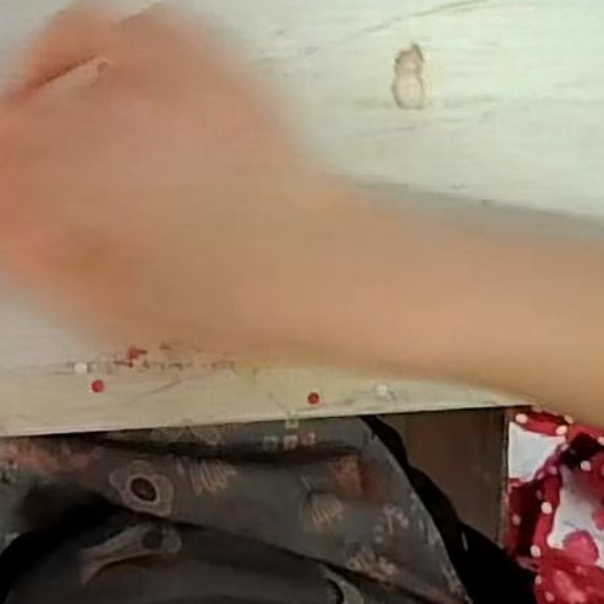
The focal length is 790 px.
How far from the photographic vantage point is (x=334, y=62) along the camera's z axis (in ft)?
1.010

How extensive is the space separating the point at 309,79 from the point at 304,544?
0.229 meters

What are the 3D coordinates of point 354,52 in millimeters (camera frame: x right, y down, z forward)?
(21, -100, 310)

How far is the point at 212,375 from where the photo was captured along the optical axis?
0.300 meters

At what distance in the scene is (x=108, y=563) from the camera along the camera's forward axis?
407 millimetres

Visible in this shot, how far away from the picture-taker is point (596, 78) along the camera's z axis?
330 millimetres

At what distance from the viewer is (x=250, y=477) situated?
1.334 feet

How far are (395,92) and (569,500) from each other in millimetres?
641

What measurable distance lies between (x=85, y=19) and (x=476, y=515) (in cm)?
54.3

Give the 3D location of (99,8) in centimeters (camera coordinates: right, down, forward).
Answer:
(-6.0, -8.7, 22.3)

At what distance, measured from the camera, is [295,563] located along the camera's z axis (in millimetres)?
417

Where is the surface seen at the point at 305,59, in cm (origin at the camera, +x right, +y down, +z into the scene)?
(0.1, -9.6, 30.5)

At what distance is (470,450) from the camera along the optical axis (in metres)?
0.667

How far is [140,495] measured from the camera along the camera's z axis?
0.407 metres

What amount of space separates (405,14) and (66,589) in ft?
1.035

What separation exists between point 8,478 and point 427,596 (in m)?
0.240

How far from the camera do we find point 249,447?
16.80 inches

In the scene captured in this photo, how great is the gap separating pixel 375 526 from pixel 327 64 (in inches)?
9.65
